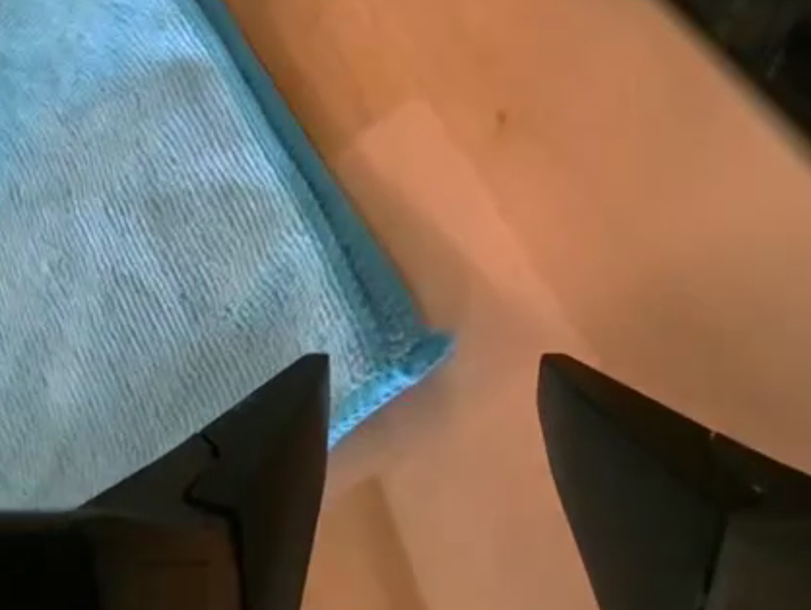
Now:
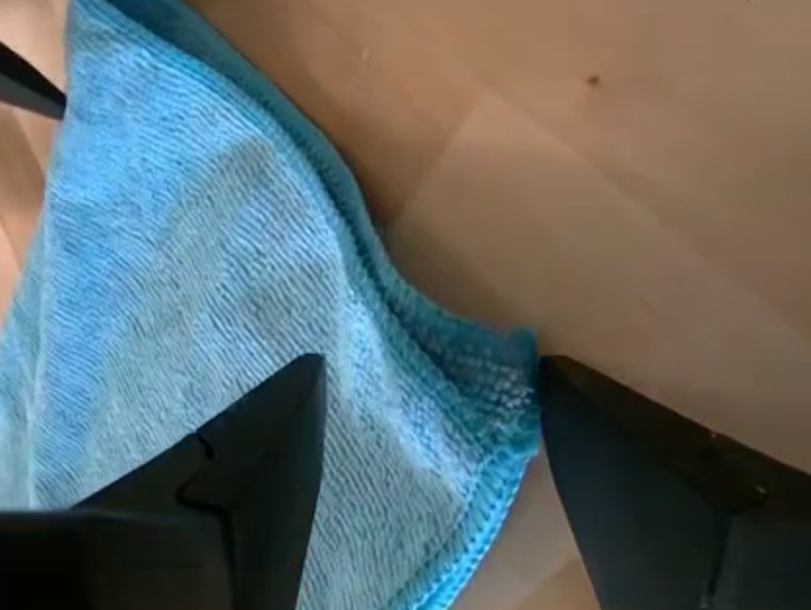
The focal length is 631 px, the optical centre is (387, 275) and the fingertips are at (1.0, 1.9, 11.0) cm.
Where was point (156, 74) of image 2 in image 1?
out of view
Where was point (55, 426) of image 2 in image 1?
out of view
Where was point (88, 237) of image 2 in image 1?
out of view
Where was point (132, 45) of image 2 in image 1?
out of view
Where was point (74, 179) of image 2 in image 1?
[4, 26]
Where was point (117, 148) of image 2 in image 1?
[61, 15]
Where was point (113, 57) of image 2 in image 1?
out of view
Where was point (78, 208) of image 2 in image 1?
out of view
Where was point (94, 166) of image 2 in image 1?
[31, 22]
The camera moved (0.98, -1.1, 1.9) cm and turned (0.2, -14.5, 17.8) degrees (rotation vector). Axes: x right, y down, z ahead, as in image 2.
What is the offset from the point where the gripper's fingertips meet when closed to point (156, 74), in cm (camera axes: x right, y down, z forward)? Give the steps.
Same point in image 1: out of view, so can't triangulate
Estimated depth ≈ 16.2 cm
Right of the camera = (x - centre x) × depth / focal length = (156 - 387) × 16.2 / 631 = -5.9 cm
Down from the camera = (y - centre y) × depth / focal length = (74 - 275) × 16.2 / 631 = -5.2 cm
Offset = (right, down, depth) - fingertips = (-5.9, -5.2, 16.2) - (1.0, 1.9, 11.0) = (-6.9, -7.1, 5.2) cm
If I closed now, would that point be between the fingertips? no
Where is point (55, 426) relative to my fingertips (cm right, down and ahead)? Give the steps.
Same point in image 1: out of view, so can't triangulate
Estimated depth ≈ 19.3 cm
Right of the camera ≈ -10.3 cm
Down from the camera ≈ 4.7 cm
Offset = (right, down, depth) - fingertips = (-10.3, 4.7, 19.3) - (1.0, 1.9, 11.0) = (-11.3, 2.8, 8.3) cm
If I closed now, would that point be between the fingertips? no
